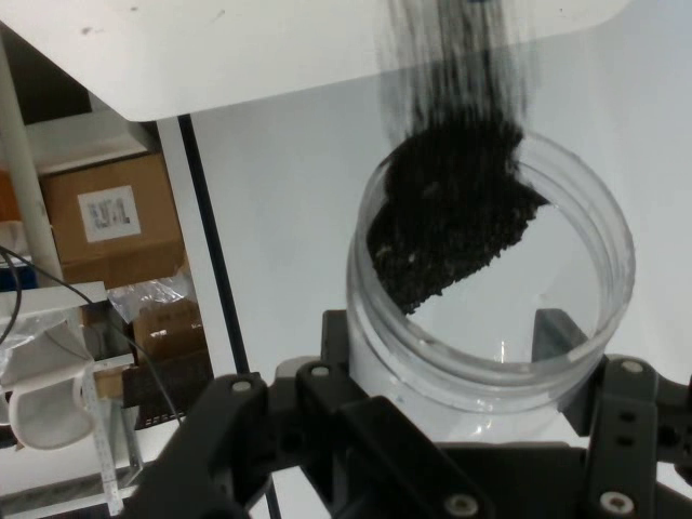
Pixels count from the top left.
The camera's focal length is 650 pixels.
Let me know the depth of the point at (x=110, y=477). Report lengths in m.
~2.690 m.
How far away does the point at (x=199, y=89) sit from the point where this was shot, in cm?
~68.6 cm.
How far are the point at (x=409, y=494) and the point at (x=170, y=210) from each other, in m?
~1.226 m.
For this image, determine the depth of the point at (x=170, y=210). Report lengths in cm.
~126.3 cm.
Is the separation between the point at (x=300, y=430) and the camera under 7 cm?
No.
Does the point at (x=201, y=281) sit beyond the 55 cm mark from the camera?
Yes.
